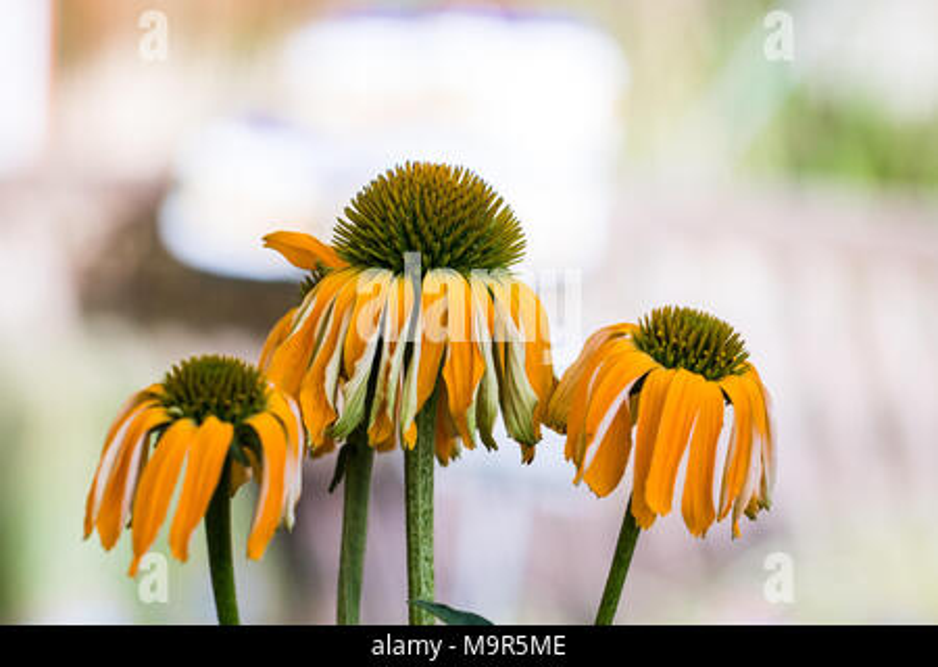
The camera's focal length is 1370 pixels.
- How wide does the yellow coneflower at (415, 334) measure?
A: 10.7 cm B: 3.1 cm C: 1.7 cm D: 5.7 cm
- D
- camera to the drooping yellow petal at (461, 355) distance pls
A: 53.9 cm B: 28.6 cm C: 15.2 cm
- B
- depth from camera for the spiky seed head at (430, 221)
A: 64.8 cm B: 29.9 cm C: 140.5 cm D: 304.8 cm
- B
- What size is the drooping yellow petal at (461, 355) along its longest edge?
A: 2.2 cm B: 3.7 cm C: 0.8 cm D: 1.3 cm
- B
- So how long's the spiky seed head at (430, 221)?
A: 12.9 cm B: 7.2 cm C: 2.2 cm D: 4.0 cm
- D
